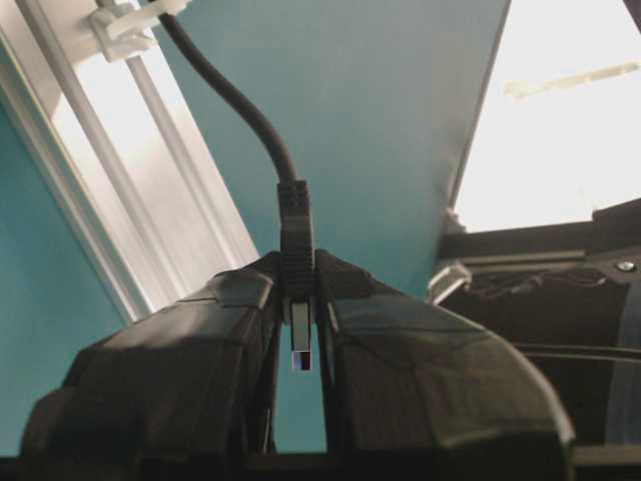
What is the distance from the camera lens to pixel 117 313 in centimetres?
26.4

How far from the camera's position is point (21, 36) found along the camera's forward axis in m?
0.221

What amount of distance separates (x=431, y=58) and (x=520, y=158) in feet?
0.414

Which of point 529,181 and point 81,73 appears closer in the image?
point 81,73

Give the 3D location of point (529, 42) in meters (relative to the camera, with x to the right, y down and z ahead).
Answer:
(0.188, -0.166, 0.543)

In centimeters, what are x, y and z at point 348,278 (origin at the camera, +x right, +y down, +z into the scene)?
(0.7, 0.8, 11.8)

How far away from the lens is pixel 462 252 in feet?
1.342

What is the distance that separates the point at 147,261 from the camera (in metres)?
0.249

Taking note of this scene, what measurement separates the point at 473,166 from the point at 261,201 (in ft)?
0.659

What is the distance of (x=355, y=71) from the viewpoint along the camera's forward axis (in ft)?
1.270

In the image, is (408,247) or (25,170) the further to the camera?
(408,247)

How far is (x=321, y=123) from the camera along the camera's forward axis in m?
0.363

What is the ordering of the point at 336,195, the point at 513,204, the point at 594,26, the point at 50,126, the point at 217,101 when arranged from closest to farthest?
the point at 50,126
the point at 217,101
the point at 336,195
the point at 513,204
the point at 594,26

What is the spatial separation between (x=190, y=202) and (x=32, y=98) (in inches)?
2.84

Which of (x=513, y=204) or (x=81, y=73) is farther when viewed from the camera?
(x=513, y=204)

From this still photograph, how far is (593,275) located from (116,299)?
0.252m

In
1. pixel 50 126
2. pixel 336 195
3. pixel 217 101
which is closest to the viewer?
pixel 50 126

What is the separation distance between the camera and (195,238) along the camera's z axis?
0.265 meters

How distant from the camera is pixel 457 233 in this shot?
1.376ft

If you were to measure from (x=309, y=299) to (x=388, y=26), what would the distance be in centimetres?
30.5

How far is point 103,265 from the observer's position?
0.823 feet

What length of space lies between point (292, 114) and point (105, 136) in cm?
13.2

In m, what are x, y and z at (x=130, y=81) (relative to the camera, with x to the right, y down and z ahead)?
(-0.069, -0.060, 0.248)
